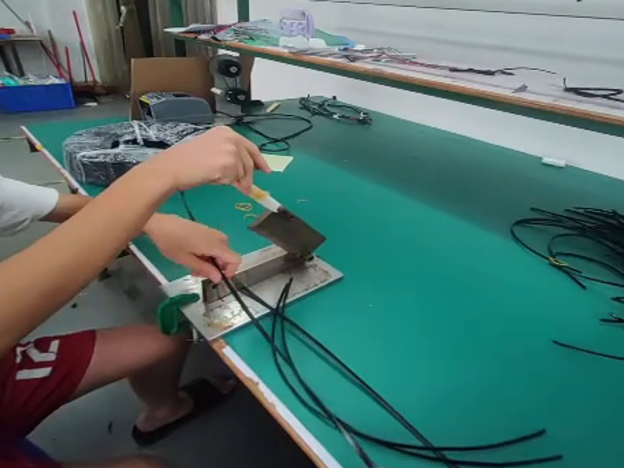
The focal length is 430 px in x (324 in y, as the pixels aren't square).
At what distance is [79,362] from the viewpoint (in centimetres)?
92.3

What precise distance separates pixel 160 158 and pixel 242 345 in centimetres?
36.9

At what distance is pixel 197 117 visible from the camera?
139.8 centimetres

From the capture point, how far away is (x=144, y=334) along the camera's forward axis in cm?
100.9

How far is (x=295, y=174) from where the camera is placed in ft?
3.74

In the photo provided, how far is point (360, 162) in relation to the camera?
4.077ft

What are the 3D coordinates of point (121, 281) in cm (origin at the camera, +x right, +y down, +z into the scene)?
(-80.1, 24.9, 195.1)

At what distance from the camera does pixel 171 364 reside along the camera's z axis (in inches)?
44.19

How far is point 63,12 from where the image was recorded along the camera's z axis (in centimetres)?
412.6

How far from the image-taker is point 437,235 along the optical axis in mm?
896

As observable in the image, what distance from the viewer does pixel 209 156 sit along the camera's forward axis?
0.43 m

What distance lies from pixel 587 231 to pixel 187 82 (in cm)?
133.7

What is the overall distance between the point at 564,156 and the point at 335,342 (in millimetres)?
1245

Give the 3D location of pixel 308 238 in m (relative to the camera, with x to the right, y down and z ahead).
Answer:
(-0.006, 0.006, 0.713)

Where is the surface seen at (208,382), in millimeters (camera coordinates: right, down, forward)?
(-285, 534, 1355)
